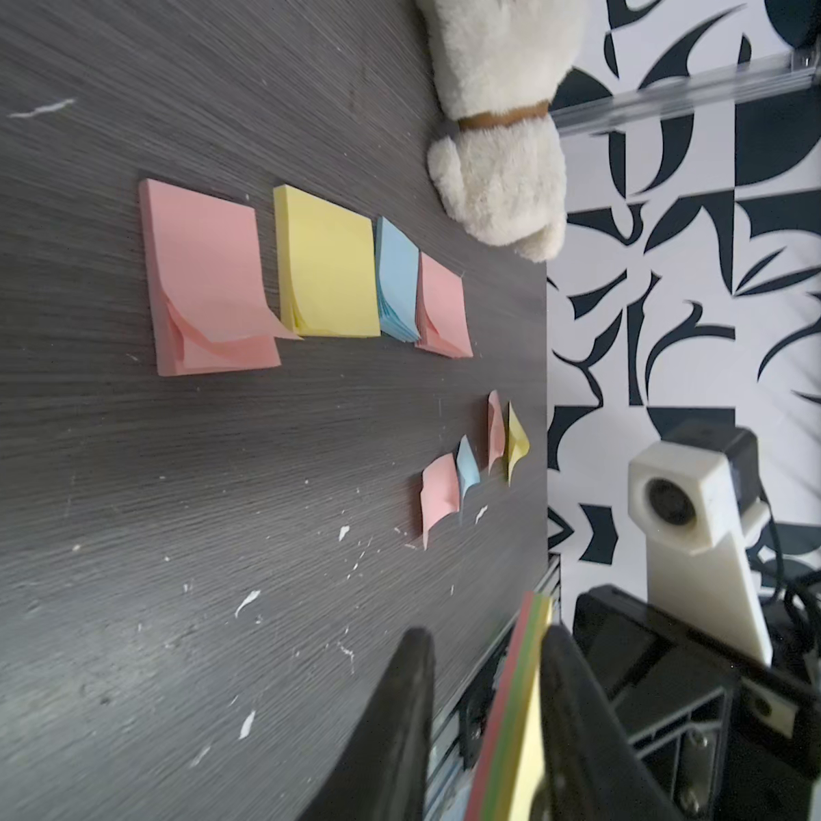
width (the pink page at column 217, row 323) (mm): 50
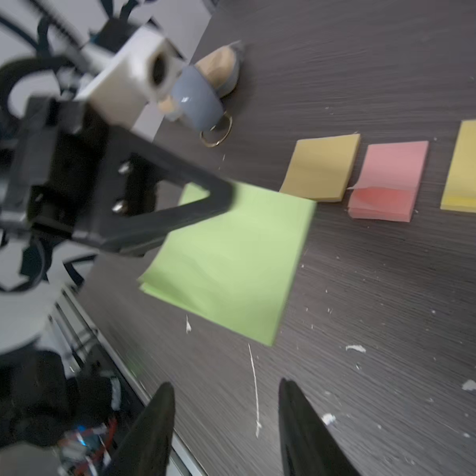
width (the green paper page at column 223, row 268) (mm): 73
